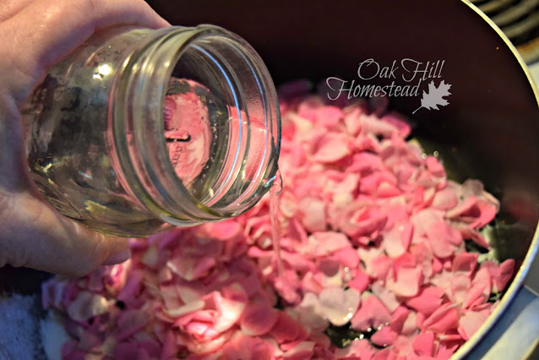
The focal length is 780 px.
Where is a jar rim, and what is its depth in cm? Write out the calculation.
Position in the image: (150, 124)
Edges: (177, 28), (203, 220)
Apparent span = √((203 - 177)² + (220 - 28)²) = 194 px
Real span ≈ 6.7 cm
Depth = focal length × real span / apparent span = 780 × 6.7 / 194 = 26.9 cm
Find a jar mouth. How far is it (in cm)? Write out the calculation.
Position in the image: (198, 124)
Edges: (186, 28), (211, 219)
Apparent span = √((211 - 186)² + (219 - 28)²) = 193 px
Real span ≈ 7.8 cm
Depth = focal length × real span / apparent span = 780 × 7.8 / 193 = 31.5 cm
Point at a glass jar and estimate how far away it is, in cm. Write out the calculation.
Position in the image: (136, 139)
Edges: (27, 150), (278, 111)
Apparent span = √((278 - 27)² + (150 - 111)²) = 254 px
Real span ≈ 9.2 cm
Depth = focal length × real span / apparent span = 780 × 9.2 / 254 = 28.3 cm
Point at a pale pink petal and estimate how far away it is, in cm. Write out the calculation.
Position in the image: (339, 304)
Edges: (320, 304), (358, 304)
Apparent span = 358 - 320 = 38 px
Real span ≈ 1.8 cm
Depth = focal length × real span / apparent span = 780 × 1.8 / 38 = 36.9 cm
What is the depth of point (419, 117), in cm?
41.9
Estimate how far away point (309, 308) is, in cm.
35.9
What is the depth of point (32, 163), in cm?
28.1
